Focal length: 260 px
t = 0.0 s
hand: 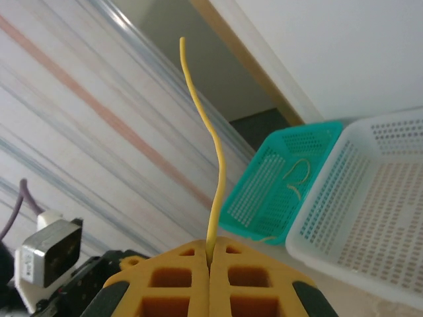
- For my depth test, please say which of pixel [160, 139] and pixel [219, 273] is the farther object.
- Pixel [160, 139] is more distant.
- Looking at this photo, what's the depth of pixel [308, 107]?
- That's 77.8 centimeters.
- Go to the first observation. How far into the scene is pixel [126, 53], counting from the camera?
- Roughly 79.9 centimeters.
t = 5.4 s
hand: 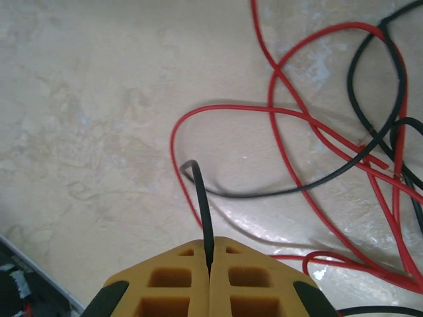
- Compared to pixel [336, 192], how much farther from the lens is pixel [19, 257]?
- Looks like 19.8 centimeters.
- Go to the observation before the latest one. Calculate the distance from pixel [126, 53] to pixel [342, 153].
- Estimated: 67.5 centimeters.
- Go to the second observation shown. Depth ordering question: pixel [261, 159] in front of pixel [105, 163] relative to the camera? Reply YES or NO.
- YES
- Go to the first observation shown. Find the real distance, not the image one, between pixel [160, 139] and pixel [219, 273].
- Roughly 79.5 centimeters in a straight line.
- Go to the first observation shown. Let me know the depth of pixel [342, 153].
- Roughly 57.9 centimeters.
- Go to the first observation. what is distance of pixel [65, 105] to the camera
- About 70.5 centimeters from the camera.
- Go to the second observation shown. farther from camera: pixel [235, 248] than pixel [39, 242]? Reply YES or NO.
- NO
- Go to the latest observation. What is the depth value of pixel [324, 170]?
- Depth: 16.4 centimeters.
